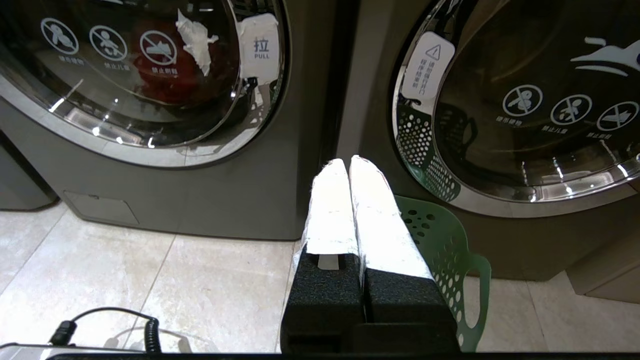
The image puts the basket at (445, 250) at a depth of 0.680m.
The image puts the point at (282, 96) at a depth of 0.556m.
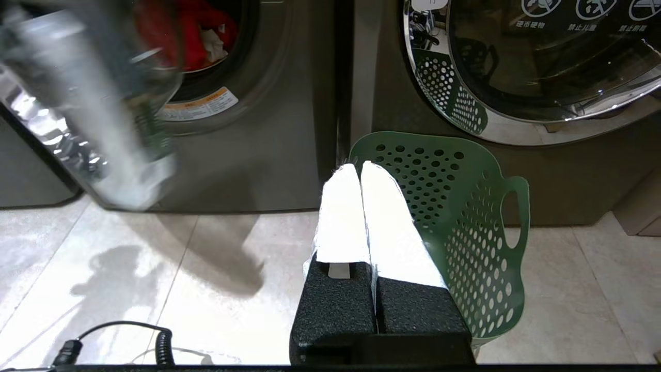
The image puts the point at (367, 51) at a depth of 0.565m.
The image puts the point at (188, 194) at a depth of 0.854m.
